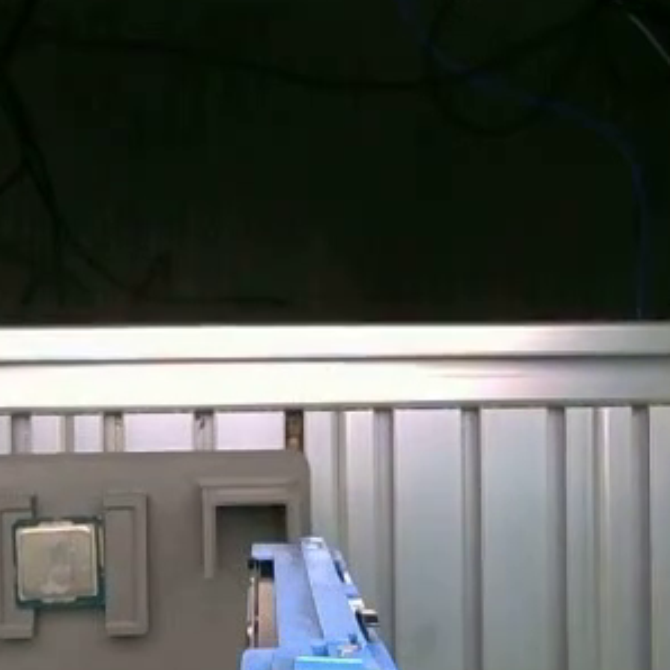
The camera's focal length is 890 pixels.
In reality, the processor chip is 3cm wide.
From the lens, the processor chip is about 37cm away.
